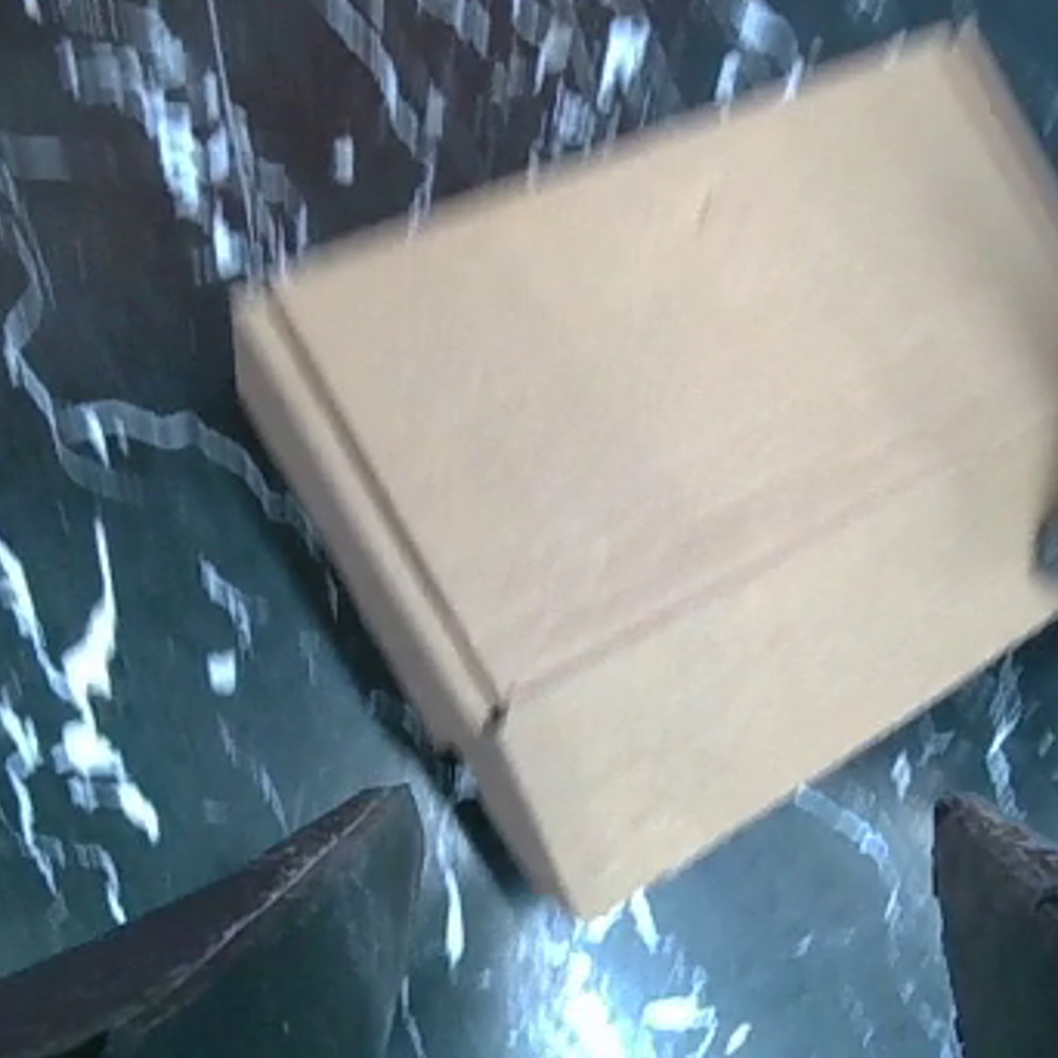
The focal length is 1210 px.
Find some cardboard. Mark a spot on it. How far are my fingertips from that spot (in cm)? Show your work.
Where the fingertips would meet: pixel (669, 814), depth ~ 14.9 cm
Cardboard: pixel (675, 447), depth ~ 24.2 cm
Forward = object depth - fingertip depth = 24.2 - 14.9 = 9.3 cm
Right of the fingertips ~ 0.0 cm
Down from the fingertips ~ -6.2 cm
Distance = sqrt(forward**2 + right**2 + down**2) = sqrt(9.3**2 + 0.0**2 + (-6.2)**2) = 11.2 cm
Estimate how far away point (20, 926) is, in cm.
23.6
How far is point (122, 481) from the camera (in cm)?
25.6
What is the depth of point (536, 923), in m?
0.269
